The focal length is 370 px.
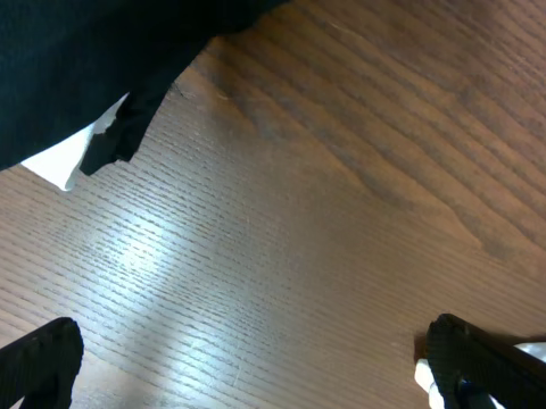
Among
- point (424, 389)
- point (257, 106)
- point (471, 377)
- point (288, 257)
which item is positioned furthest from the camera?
point (424, 389)

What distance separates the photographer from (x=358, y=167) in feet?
0.71

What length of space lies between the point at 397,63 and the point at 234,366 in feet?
0.69

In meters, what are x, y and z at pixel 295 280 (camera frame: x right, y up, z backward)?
(0.014, -0.047, -0.233)

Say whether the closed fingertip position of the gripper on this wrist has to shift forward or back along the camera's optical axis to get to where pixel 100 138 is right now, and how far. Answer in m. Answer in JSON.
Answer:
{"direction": "forward", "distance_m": 0.070}

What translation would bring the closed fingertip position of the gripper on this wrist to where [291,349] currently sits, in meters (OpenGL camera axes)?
(0.018, -0.063, -0.151)

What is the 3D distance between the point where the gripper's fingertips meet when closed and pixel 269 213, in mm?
128

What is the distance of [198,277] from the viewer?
22.6 centimetres

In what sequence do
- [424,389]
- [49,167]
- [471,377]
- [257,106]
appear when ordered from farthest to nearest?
1. [424,389]
2. [257,106]
3. [49,167]
4. [471,377]

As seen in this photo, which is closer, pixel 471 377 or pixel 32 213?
pixel 471 377

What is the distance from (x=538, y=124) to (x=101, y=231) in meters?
0.26

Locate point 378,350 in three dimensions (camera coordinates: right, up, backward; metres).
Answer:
(0.071, -0.099, -0.252)

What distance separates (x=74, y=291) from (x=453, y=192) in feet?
0.78

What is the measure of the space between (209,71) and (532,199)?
20.8 centimetres

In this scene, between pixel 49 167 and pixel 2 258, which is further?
pixel 2 258

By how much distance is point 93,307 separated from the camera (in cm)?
22.5

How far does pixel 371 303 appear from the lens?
0.794ft

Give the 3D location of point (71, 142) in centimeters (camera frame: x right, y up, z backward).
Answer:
(-7.3, 2.2, -12.9)

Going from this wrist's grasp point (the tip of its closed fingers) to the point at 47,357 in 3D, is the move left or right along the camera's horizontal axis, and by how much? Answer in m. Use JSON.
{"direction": "left", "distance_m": 0.043}

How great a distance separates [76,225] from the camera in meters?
0.21

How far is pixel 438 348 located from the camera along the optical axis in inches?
3.62

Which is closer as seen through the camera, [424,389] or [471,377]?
[471,377]

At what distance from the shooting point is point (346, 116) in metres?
0.21

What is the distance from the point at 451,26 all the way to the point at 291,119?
98 millimetres

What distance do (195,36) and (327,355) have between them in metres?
0.21

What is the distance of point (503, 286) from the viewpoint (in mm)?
248

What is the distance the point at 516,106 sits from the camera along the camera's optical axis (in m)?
0.22
